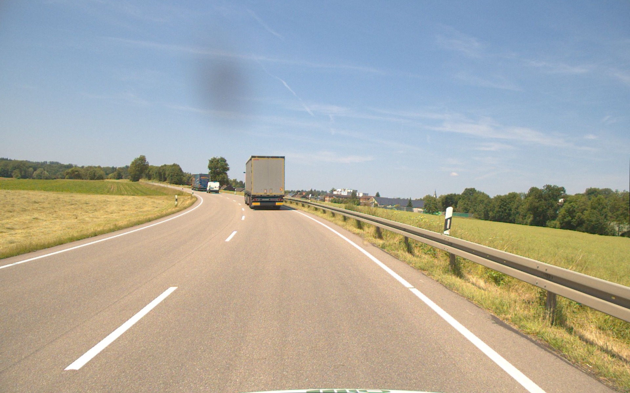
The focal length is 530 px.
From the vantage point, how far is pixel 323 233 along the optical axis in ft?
64.4

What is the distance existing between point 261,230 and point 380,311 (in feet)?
47.9

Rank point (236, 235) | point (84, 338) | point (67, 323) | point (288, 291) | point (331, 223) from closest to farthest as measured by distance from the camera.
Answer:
1. point (84, 338)
2. point (67, 323)
3. point (288, 291)
4. point (236, 235)
5. point (331, 223)

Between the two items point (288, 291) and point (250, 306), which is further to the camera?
point (288, 291)

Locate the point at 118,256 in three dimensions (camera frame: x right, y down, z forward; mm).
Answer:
(-4811, 1433, 12619)

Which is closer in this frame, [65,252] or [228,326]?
[228,326]

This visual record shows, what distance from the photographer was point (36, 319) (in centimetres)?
646

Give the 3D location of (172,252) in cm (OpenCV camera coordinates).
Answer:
(-375, 144, 1349)

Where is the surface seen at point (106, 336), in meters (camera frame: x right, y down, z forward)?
(-2.32, 1.48, 5.73)

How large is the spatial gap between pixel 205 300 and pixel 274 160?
32.5m

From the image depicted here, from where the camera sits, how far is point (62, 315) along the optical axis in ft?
21.8

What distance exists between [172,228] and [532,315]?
707 inches

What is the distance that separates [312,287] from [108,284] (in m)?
3.43

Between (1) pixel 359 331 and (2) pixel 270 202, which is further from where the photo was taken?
(2) pixel 270 202

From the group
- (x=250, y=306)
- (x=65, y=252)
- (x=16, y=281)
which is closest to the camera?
(x=250, y=306)

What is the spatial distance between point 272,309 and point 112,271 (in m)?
4.68

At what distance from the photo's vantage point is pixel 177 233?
63.6 ft

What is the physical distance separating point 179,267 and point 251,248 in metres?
3.65

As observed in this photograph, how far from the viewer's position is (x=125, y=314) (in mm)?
6686

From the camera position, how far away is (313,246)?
595 inches

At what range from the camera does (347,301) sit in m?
7.49

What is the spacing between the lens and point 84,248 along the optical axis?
47.3ft

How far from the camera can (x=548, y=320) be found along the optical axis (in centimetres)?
633
